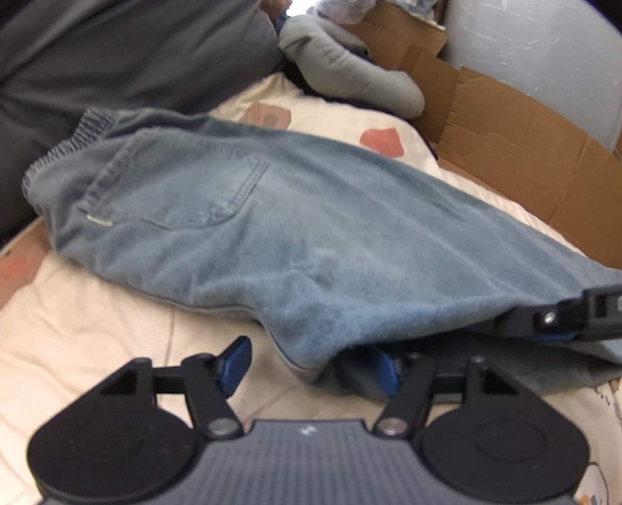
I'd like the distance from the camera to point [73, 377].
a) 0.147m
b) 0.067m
a
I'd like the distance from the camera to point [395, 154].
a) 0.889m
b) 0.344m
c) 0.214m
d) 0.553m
b
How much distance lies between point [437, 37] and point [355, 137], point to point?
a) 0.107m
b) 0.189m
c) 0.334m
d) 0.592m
c
